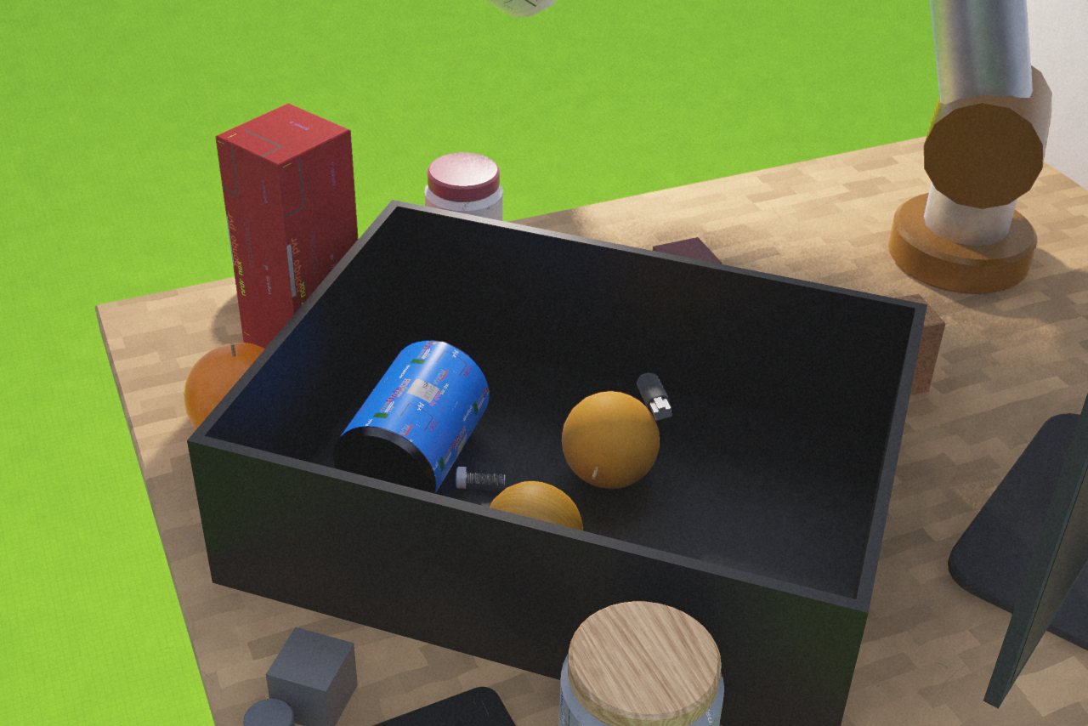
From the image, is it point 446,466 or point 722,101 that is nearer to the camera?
point 446,466

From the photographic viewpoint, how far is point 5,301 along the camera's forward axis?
2547 millimetres

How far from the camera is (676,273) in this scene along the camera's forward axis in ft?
3.185

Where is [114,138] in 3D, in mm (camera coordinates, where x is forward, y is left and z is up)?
(3071, 978, 512)

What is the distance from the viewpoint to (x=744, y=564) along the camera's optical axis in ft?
2.916

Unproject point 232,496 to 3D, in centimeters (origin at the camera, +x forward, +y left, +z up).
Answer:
(81.2, 18.7, -8.0)

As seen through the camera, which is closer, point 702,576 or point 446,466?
point 702,576

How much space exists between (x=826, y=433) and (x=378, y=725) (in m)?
0.408

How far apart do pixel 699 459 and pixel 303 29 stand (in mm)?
2873

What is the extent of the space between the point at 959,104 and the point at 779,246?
20.6 cm

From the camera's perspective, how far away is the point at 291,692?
766 millimetres

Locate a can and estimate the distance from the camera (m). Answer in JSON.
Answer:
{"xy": [416, 417], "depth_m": 0.890}

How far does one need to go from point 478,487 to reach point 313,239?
216 mm

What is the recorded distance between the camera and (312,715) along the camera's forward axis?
77.2cm

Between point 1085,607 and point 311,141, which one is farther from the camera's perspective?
point 311,141

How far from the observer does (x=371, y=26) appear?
3599 mm

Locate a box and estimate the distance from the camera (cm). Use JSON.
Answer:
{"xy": [285, 212], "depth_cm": 94.0}

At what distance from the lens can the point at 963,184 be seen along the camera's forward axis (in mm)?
1106

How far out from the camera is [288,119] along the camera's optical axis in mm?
969
